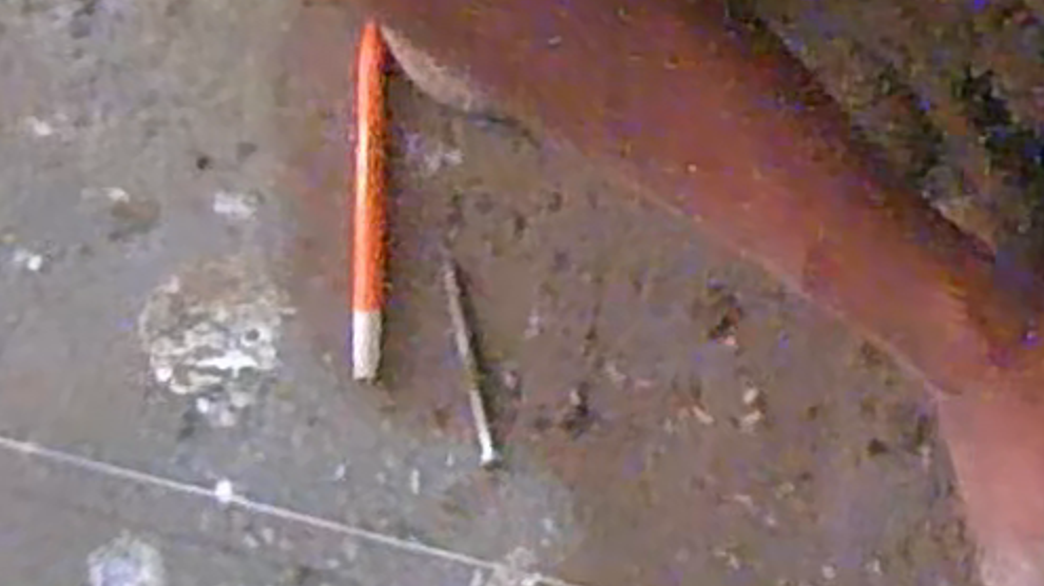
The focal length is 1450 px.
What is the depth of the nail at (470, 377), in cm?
50.4
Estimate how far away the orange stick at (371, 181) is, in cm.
52.1
